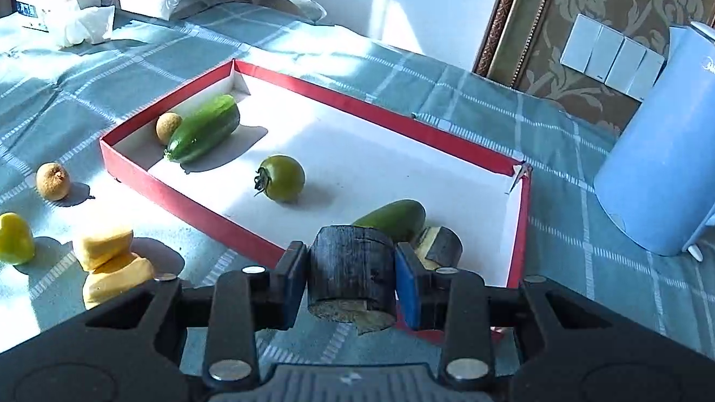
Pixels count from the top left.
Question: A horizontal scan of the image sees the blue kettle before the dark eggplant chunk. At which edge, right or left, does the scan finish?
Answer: left

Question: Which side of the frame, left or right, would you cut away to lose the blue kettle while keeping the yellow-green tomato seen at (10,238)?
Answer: right

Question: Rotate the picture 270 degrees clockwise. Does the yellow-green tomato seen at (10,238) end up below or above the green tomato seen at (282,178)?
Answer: below

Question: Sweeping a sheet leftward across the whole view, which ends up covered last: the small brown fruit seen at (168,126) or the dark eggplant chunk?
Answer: the small brown fruit

